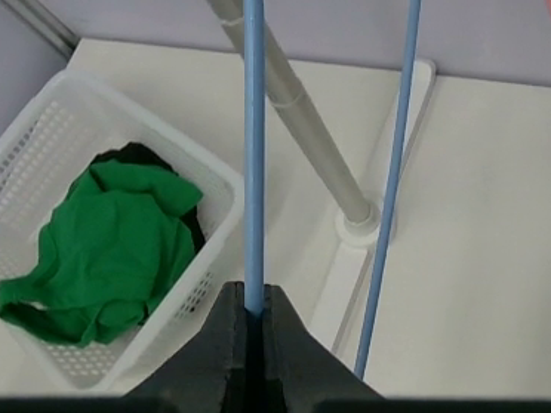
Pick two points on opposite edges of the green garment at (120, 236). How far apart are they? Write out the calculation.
Real size ≈ 21.1 cm
Edges: (45, 339), (168, 172)
Size in pixels = √((168 - 45)² + (339 - 172)²) = 207 px
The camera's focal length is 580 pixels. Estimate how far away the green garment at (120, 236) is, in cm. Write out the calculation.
Depth = focal length · real size / size in pixels = 580 · 21.1 / 207 = 59.1 cm
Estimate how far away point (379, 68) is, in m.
0.652
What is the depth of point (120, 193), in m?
0.584
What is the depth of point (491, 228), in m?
0.538
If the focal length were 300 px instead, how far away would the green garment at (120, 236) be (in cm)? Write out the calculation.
Depth = focal length · real size / size in pixels = 300 · 21.1 / 207 = 30.6 cm
